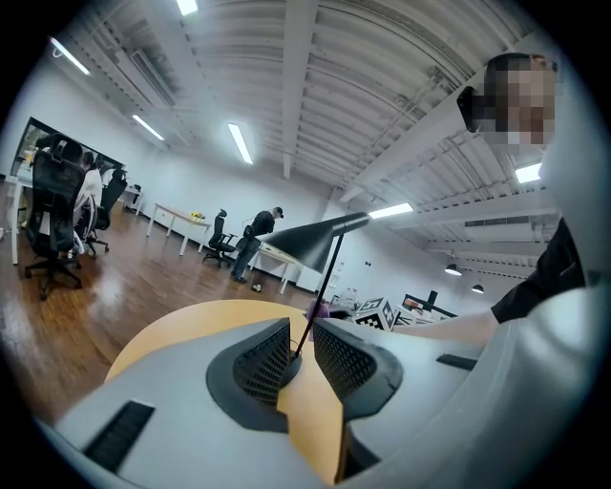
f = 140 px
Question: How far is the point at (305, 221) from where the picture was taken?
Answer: 3.72 m

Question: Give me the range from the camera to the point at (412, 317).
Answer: 1.66 m

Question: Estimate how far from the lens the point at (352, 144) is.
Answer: 2.05 m

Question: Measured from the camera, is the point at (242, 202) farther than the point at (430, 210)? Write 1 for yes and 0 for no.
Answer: 1

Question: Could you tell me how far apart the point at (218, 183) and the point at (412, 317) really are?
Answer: 5.05 m

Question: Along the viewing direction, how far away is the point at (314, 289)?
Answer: 3.63 m

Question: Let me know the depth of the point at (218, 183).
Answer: 3.41 m

